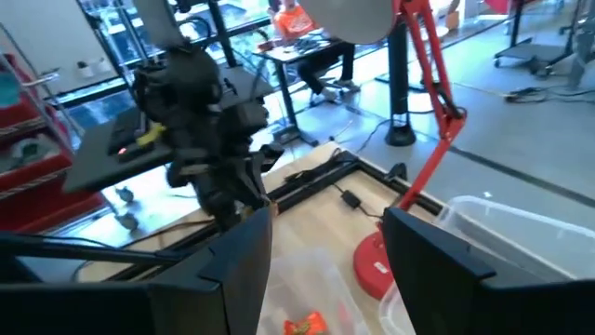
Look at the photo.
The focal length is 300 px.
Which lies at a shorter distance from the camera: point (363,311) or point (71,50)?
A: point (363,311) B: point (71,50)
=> A
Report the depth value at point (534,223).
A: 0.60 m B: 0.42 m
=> B
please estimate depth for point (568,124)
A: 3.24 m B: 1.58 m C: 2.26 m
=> C
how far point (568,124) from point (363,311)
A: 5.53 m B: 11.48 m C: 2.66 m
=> C
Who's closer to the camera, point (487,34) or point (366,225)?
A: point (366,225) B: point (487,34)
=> A
